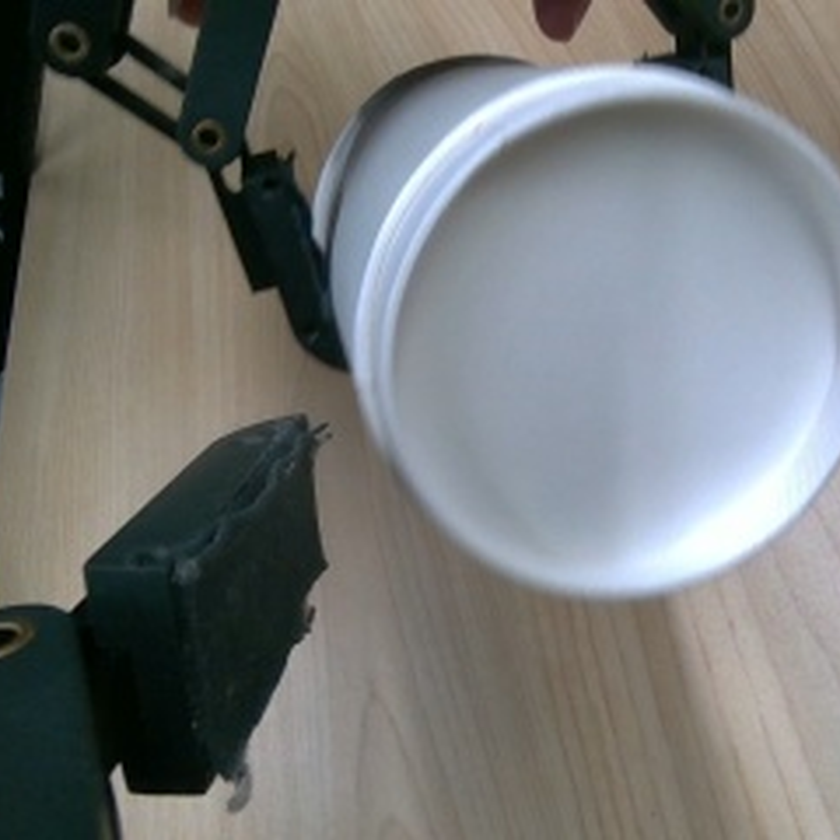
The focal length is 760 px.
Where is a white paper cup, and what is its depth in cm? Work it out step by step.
Pixel: (607, 299)
Endpoints: (598, 68), (598, 593)
Size in the image = 593 - 68 = 525 px
True size ≈ 7.1 cm
Distance = focal length · true size / size in the image = 760 · 7.1 / 525 = 10.3 cm
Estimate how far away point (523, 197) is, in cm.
9.5
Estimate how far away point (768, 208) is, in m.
0.099
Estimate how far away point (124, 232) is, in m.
0.314
